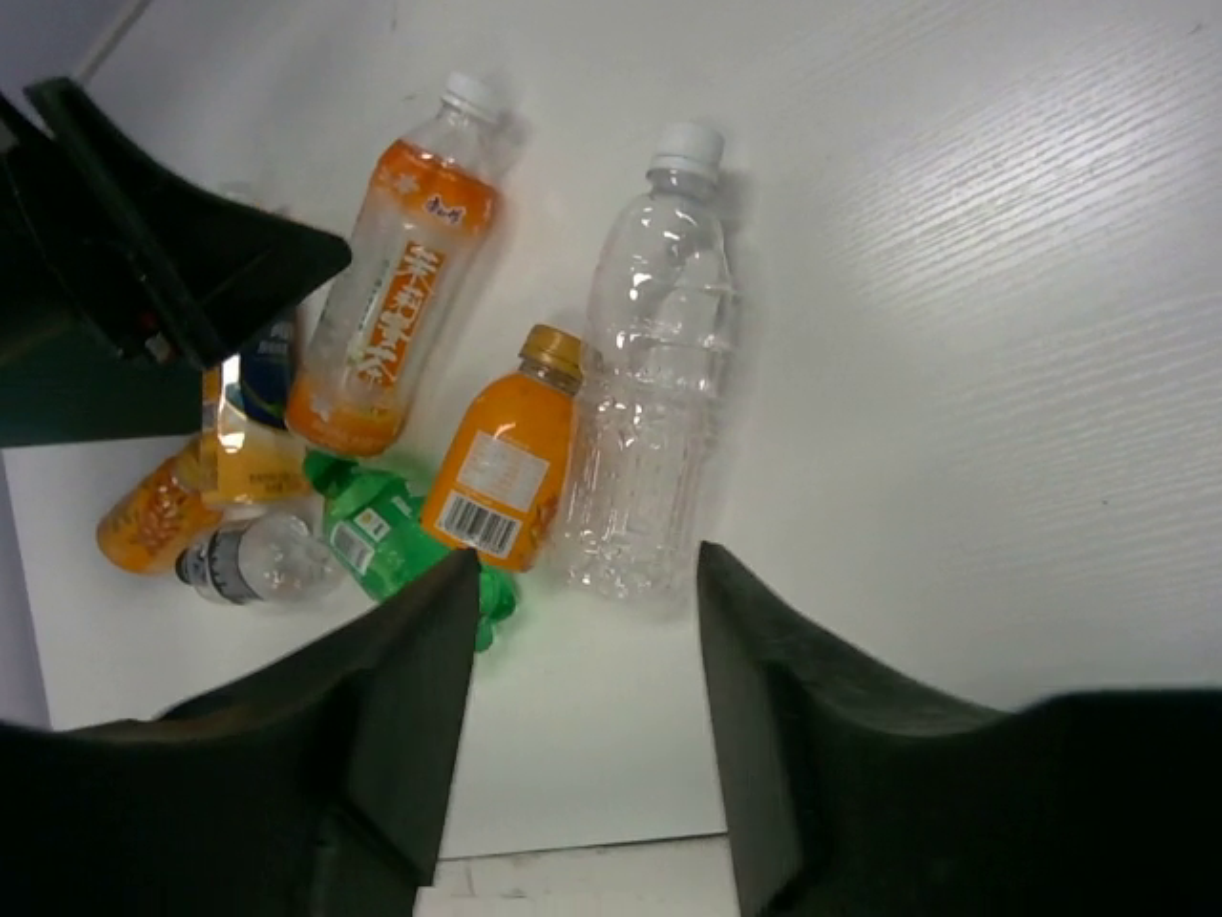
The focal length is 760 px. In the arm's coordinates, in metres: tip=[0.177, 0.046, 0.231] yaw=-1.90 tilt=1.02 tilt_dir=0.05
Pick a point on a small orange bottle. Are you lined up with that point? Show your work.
Small orange bottle: at (493, 497)
Going straight down, the gripper lands at: (862, 521)
Error right in the picture: about -0.153 m
Error up in the picture: about 0.013 m
Picture right, in the arm's axes = (cos(yaw), sin(yaw)) = (cos(-1.90), sin(-1.90)) = (-0.323, -0.946)
Picture up, in the arm's axes = (-sin(yaw), cos(yaw)) = (0.946, -0.323)
Move = error right * picture right + error up * picture up = -0.153 * (-0.323, -0.946) + 0.013 * (0.946, -0.323) = (0.062, 0.141) m
New position = tip + move = (0.177, 0.046) + (0.062, 0.141) = (0.239, 0.187) m
Length of the move = sqrt(0.062^2 + 0.141^2) = 0.154 m
Lined up (within 0.02 m)? 0.154 >= 0.02, so no
